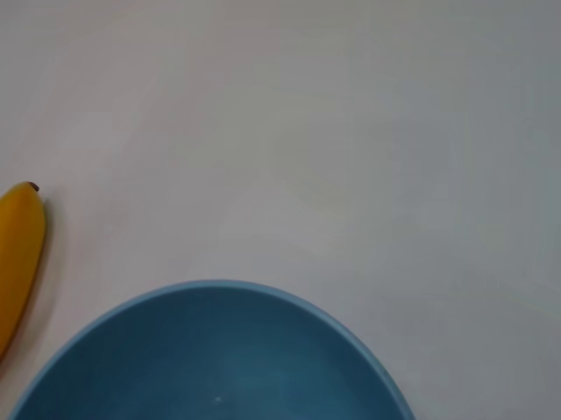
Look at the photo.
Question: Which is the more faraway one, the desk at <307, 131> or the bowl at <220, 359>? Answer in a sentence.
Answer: The desk is deeper.

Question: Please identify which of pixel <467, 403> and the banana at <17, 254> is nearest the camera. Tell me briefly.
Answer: Looks like pixel <467, 403>.

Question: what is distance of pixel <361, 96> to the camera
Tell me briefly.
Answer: About 13.6 in from the camera.

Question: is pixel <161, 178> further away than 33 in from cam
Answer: No

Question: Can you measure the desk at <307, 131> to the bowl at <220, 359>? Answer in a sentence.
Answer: They're about 6.2 in apart.

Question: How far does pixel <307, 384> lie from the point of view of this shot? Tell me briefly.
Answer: 9.5 in.

